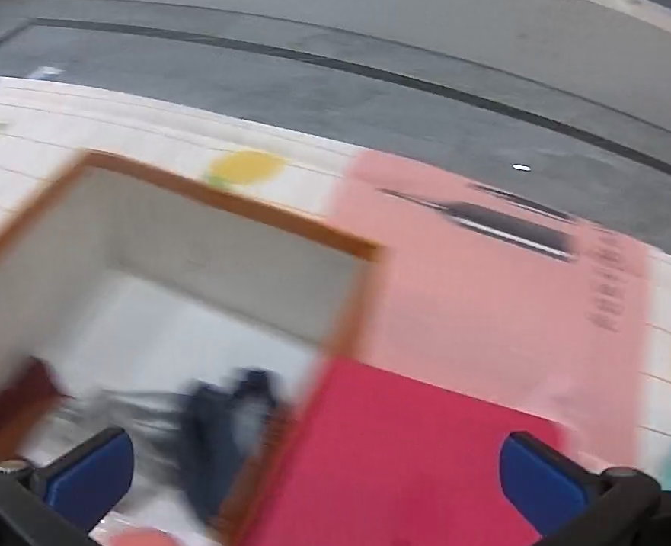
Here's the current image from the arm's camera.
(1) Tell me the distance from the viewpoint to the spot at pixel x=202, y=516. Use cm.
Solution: Maybe 30.5 centimeters.
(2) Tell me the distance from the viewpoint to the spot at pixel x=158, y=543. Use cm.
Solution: Maybe 26.7 centimeters.
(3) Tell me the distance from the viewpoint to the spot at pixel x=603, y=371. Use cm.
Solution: Maybe 40.2 centimeters.
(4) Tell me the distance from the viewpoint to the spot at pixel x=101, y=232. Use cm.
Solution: Maybe 39.9 centimeters.
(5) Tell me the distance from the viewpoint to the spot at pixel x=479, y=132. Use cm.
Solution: Maybe 134.7 centimeters.
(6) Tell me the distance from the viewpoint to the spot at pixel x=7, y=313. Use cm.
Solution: Maybe 32.7 centimeters.
